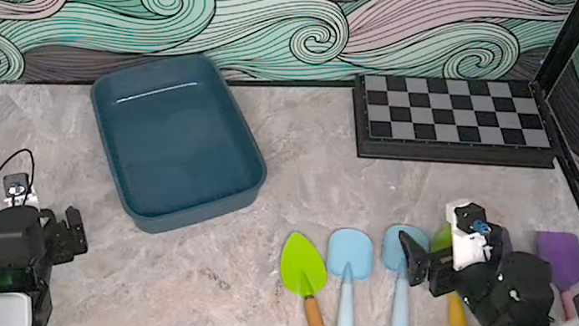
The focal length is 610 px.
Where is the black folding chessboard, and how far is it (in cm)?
(441, 119), 112.5 cm
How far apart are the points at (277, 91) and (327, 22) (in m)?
0.171
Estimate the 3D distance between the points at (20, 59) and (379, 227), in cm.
77.8
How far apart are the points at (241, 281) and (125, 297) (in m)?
0.181
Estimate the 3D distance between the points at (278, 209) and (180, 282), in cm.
21.3
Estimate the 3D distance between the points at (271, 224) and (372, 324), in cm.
22.8
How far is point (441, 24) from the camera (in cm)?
117.9
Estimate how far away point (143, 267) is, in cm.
97.6
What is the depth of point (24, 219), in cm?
75.0
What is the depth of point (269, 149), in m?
1.134
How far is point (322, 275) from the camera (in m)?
0.958
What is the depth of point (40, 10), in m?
1.144
